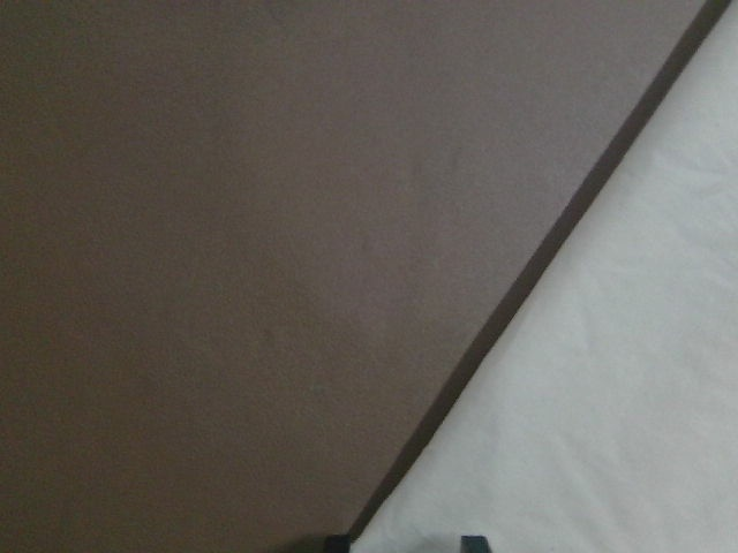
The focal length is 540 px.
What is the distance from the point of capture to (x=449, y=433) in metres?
0.163

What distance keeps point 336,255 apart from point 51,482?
9.7 centimetres

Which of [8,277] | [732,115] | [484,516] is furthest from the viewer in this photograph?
[732,115]

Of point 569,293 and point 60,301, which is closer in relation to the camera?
point 60,301

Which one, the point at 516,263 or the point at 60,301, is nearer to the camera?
the point at 60,301

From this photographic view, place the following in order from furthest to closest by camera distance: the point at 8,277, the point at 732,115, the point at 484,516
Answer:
the point at 732,115 → the point at 484,516 → the point at 8,277

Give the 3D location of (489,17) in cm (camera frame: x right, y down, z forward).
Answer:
(4.0, -8.7, 17.7)

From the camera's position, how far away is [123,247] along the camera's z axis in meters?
0.147

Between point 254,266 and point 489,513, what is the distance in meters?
0.103

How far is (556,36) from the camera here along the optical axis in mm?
183

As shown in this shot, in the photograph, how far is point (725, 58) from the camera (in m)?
0.198

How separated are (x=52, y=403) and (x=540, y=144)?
6.47 inches

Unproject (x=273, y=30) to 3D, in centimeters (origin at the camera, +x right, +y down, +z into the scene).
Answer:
(-2.9, -7.5, 16.1)

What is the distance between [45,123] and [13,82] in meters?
0.014

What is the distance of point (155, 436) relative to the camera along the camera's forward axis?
145mm

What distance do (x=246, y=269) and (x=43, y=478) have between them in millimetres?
75

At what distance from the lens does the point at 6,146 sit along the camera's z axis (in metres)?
0.142

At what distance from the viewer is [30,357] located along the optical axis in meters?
0.140

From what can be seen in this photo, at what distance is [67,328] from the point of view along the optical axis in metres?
0.142

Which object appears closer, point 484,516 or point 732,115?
point 484,516

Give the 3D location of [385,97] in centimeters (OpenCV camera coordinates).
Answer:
(0.5, -5.7, 16.7)

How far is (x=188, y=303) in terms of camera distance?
0.150 m
